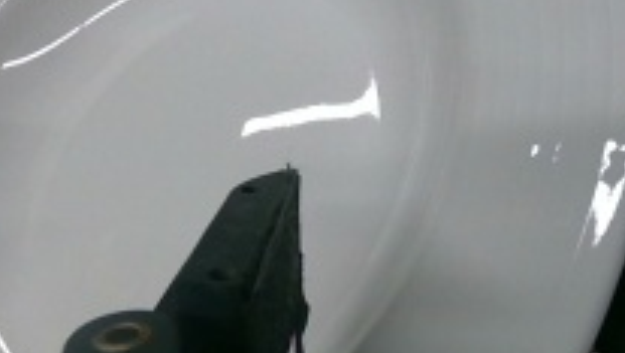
### Please report the distance between the lens and the point at (x=378, y=119).
13 cm

### Work out how far the point at (x=560, y=98) is from the camera's viewpoint.
8 cm

### Which is closer to the camera if you compare the point at (x=258, y=209) and the point at (x=70, y=270)?
The point at (x=258, y=209)

